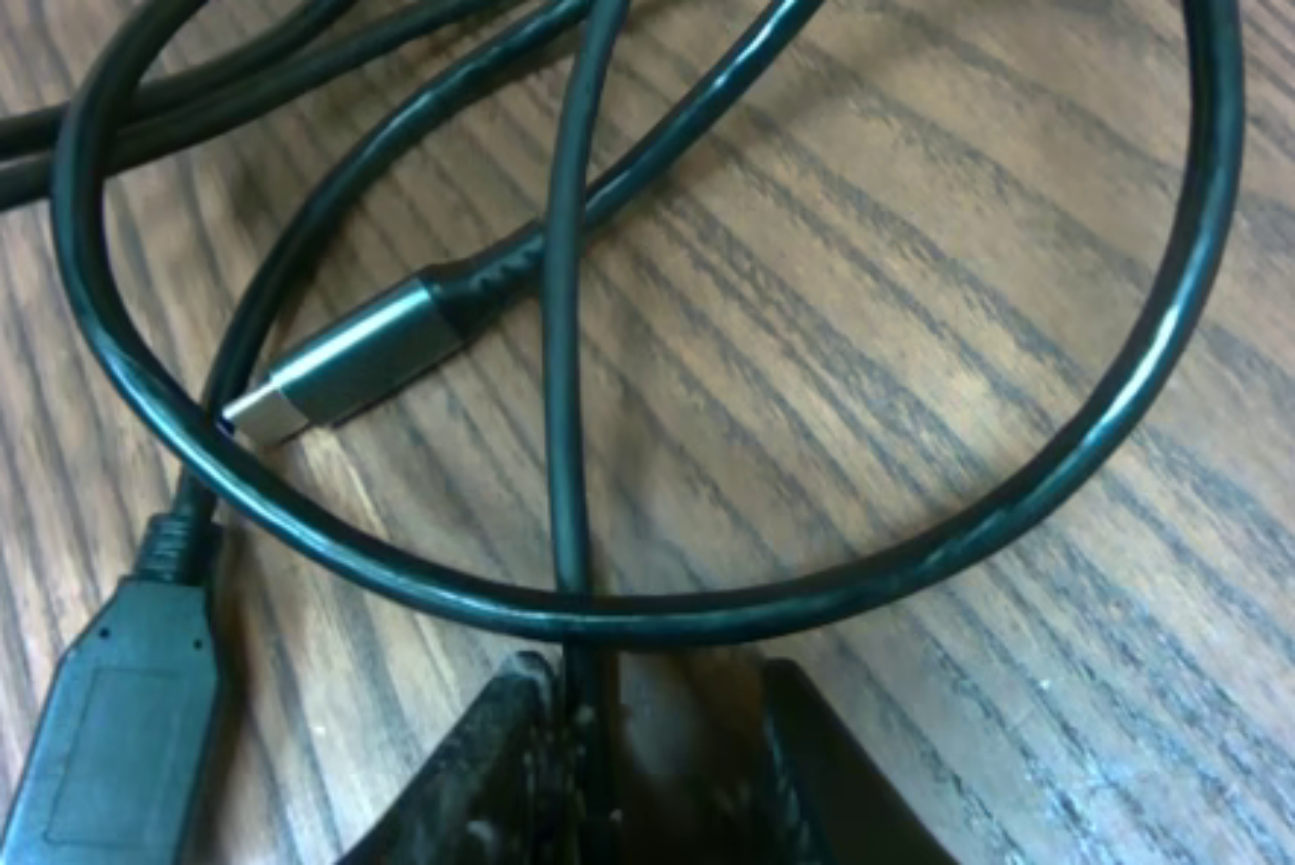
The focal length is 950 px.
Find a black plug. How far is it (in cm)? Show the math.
Position in the image: (98, 828)
Edges: (42, 715), (205, 762)
Apparent span = √((205 - 42)² + (762 - 715)²) = 170 px
Physical span ≈ 1.8 cm
Depth = focal length × physical span / apparent span = 950 × 1.8 / 170 = 10.1 cm
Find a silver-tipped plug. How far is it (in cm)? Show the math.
Position in the image: (382, 347)
Edges: (316, 334), (362, 409)
Apparent span = √((362 - 316)² + (409 - 334)²) = 88 px
Physical span ≈ 1.1 cm
Depth = focal length × physical span / apparent span = 950 × 1.1 / 88 = 11.9 cm
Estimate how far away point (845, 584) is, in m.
0.09
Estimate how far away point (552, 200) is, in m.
0.10
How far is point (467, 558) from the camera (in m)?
0.11
